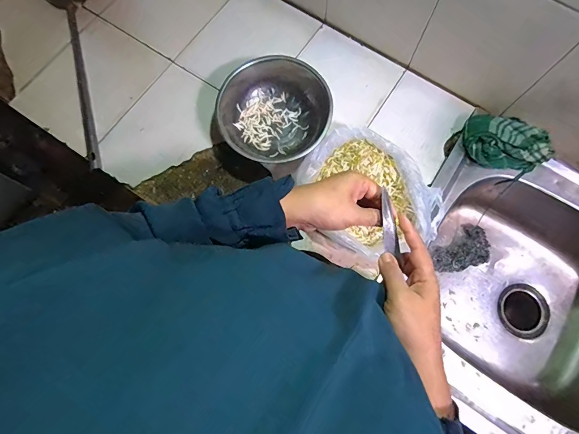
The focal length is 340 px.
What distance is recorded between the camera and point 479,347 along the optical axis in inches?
27.88

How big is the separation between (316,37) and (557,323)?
76.7 centimetres

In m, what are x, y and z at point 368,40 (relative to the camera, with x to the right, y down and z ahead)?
(0.149, -0.332, 0.605)

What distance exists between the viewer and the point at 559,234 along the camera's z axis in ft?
2.32

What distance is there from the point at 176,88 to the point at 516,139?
0.64 m

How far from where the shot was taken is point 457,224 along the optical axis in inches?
28.94

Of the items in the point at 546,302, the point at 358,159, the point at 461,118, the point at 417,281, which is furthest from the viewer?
the point at 546,302

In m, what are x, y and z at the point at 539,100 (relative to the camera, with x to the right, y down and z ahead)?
(0.435, -0.202, 0.551)

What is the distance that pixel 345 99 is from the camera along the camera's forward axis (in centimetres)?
63.0

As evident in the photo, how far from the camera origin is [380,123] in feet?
2.05

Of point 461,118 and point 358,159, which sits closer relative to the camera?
point 358,159

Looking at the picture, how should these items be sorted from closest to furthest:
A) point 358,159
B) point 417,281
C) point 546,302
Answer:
point 417,281, point 358,159, point 546,302

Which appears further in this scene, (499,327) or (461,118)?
(499,327)

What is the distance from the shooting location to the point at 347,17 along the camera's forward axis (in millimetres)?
575

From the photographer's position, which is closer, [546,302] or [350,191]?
[350,191]

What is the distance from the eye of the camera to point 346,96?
0.63 meters

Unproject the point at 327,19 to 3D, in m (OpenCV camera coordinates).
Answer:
(0.069, -0.354, 0.578)

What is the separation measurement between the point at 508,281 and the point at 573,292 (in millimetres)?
133

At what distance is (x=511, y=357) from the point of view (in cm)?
69.8

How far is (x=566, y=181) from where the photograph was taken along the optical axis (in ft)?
1.91

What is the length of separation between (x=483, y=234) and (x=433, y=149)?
0.808 ft

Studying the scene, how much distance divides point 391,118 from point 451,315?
1.418ft

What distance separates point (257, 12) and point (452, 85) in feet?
1.52
